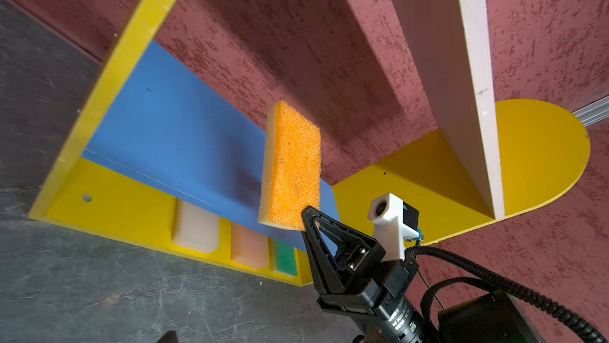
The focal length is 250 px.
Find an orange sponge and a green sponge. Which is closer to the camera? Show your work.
Orange sponge: pixel (292, 143), depth ≈ 24.5 cm
Green sponge: pixel (285, 254), depth ≈ 55.1 cm
Comparison: 24.5 < 55.1
Closer to the camera: orange sponge
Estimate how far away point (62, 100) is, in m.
0.348
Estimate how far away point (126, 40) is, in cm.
14.0
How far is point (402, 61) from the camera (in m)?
0.479
